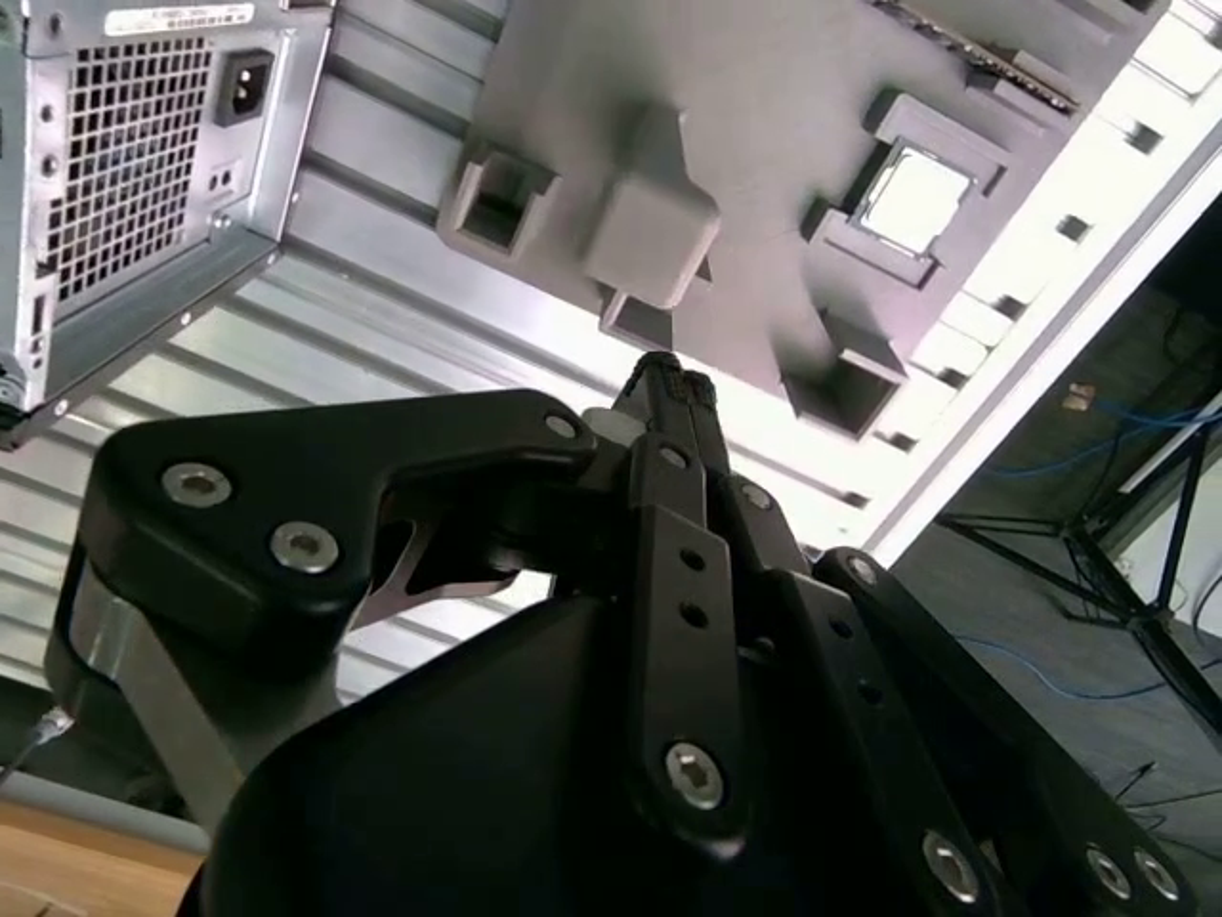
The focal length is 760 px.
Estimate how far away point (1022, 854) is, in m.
0.08
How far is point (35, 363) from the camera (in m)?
0.19
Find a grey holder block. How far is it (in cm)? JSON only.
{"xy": [850, 396], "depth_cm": 34.0}
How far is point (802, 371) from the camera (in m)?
0.35
